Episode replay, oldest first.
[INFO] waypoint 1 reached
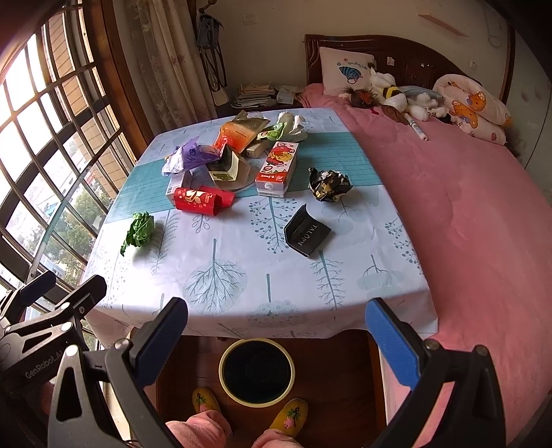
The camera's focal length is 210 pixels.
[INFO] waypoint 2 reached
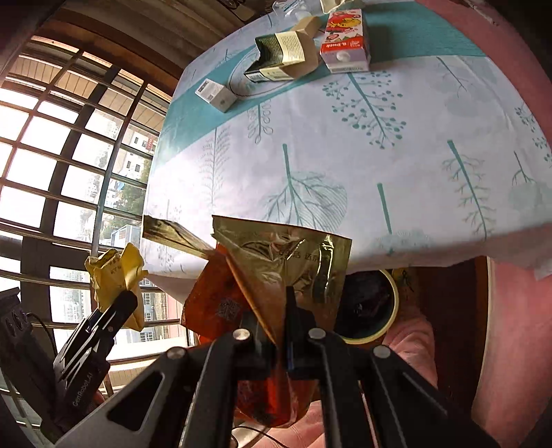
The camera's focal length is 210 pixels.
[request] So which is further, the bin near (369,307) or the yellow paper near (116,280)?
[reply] The bin is the farther one.
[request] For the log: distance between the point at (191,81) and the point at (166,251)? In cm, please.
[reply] Roughly 45.0 centimeters in a straight line.
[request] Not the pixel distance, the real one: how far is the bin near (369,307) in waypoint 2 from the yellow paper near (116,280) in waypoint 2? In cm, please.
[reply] It comes to 74.7 centimeters.
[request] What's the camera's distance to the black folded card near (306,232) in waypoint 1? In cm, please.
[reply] I'd say 31.9 centimeters.
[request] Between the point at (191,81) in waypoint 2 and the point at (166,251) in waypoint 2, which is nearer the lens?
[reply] The point at (166,251) in waypoint 2 is nearer the lens.
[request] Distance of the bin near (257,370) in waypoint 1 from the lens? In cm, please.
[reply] I'd estimate 72.6 centimeters.
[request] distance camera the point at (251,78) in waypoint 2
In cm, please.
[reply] That's 24.7 centimeters.
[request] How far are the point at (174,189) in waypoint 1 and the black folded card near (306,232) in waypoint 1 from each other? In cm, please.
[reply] Roughly 26.9 centimeters in a straight line.
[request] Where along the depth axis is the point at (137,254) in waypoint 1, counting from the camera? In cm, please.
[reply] Roughly 33.7 centimeters.
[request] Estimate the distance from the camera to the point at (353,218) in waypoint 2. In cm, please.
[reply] I'd say 16.5 centimeters.
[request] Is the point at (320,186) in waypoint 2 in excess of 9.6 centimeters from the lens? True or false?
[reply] True
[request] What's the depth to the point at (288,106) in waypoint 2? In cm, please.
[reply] Close to 22.0 centimeters.
